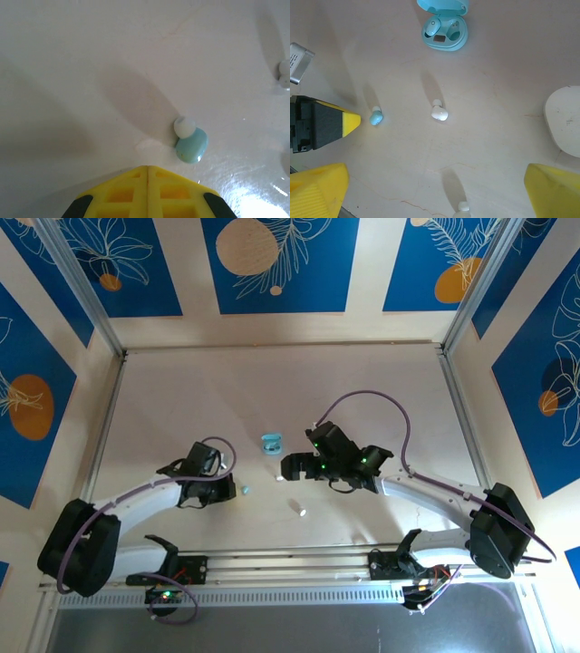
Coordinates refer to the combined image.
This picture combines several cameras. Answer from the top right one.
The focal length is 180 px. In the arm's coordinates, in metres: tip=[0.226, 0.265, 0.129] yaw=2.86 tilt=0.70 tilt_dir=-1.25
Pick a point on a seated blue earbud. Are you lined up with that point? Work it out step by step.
Seated blue earbud: pixel (432, 27)
Spot straight below the gripper: (481, 148)
Error right in the picture ≈ -0.048 m
Error up in the picture ≈ 0.139 m
Picture right, in the arm's axes = (cos(yaw), sin(yaw)) = (cos(2.86), sin(2.86)) = (-0.961, 0.278)
Picture up, in the arm's axes = (-sin(yaw), cos(yaw)) = (-0.278, -0.961)
Move = error right × picture right + error up × picture up = -0.048 × (-0.961, 0.278) + 0.139 × (-0.278, -0.961) = (0.007, -0.147) m
Goal = tip + move = (0.226, 0.265) + (0.007, -0.147) = (0.233, 0.118) m
Length of the move = √(0.007² + (-0.147)²) = 0.147 m
Lined up (within 0.02 m)? 0.147 ≥ 0.02, so no
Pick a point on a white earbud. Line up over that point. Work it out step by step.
White earbud: pixel (439, 113)
Spot straight below the gripper: (481, 148)
Error right in the picture ≈ -0.046 m
Error up in the picture ≈ 0.040 m
Picture right, in the arm's axes = (cos(yaw), sin(yaw)) = (cos(2.86), sin(2.86)) = (-0.961, 0.278)
Picture up, in the arm's axes = (-sin(yaw), cos(yaw)) = (-0.278, -0.961)
Move = error right × picture right + error up × picture up = -0.046 × (-0.961, 0.278) + 0.040 × (-0.278, -0.961) = (0.033, -0.051) m
Goal = tip + move = (0.226, 0.265) + (0.033, -0.051) = (0.259, 0.214) m
Length of the move = √(0.033² + (-0.051)²) = 0.061 m
Lined up already (within 0.02 m)? 0.061 ≥ 0.02, so no
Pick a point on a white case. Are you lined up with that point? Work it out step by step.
White case: pixel (564, 120)
Spot straight below the gripper: (481, 148)
Error right in the picture ≈ 0.074 m
Error up in the picture ≈ 0.030 m
Picture right, in the arm's axes = (cos(yaw), sin(yaw)) = (cos(2.86), sin(2.86)) = (-0.961, 0.278)
Picture up, in the arm's axes = (-sin(yaw), cos(yaw)) = (-0.278, -0.961)
Move = error right × picture right + error up × picture up = 0.074 × (-0.961, 0.278) + 0.030 × (-0.278, -0.961) = (-0.079, -0.008) m
Goal = tip + move = (0.226, 0.265) + (-0.079, -0.008) = (0.147, 0.257) m
Length of the move = √((-0.079)² + (-0.008)²) = 0.079 m
Lined up (within 0.02 m)? 0.079 ≥ 0.02, so no
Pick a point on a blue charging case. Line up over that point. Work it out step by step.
Blue charging case: pixel (444, 33)
Spot straight below the gripper: (481, 148)
Error right in the picture ≈ -0.036 m
Error up in the picture ≈ 0.132 m
Picture right, in the arm's axes = (cos(yaw), sin(yaw)) = (cos(2.86), sin(2.86)) = (-0.961, 0.278)
Picture up, in the arm's axes = (-sin(yaw), cos(yaw)) = (-0.278, -0.961)
Move = error right × picture right + error up × picture up = -0.036 × (-0.961, 0.278) + 0.132 × (-0.278, -0.961) = (-0.002, -0.137) m
Goal = tip + move = (0.226, 0.265) + (-0.002, -0.137) = (0.224, 0.128) m
Length of the move = √((-0.002)² + (-0.137)²) = 0.137 m
Lined up already (within 0.02 m)? 0.137 ≥ 0.02, so no
